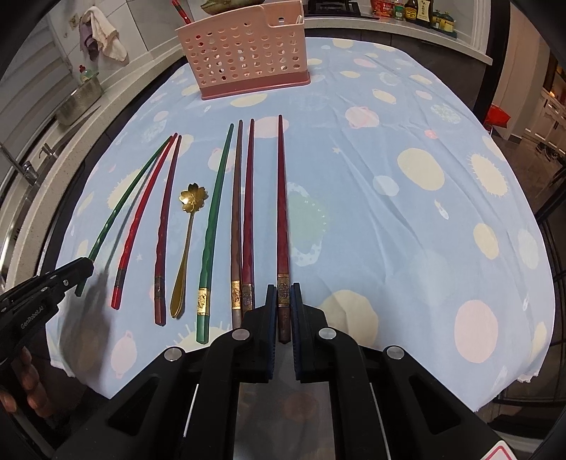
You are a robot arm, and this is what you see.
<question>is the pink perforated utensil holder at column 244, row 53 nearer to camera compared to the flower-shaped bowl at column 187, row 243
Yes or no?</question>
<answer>no</answer>
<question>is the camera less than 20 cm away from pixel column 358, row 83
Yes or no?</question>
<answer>no</answer>
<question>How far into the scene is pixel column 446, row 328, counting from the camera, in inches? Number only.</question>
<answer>4.3</answer>
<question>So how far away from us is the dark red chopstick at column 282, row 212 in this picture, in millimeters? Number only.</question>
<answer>170</answer>
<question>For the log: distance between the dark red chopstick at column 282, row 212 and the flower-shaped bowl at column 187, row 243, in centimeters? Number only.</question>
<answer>8.3</answer>
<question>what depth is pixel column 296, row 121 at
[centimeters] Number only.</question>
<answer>22.4</answer>
